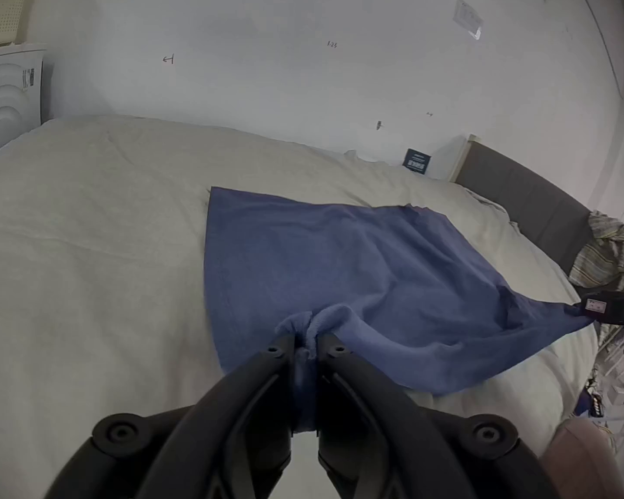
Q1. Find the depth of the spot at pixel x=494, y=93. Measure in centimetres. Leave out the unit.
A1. 104

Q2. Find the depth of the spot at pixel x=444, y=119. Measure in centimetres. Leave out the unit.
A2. 111

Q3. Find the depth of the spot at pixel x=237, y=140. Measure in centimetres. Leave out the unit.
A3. 75

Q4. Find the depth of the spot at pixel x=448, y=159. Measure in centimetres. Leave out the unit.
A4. 127

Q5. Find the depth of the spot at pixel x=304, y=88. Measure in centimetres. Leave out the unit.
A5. 89

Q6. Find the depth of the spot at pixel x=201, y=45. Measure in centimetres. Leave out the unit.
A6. 67

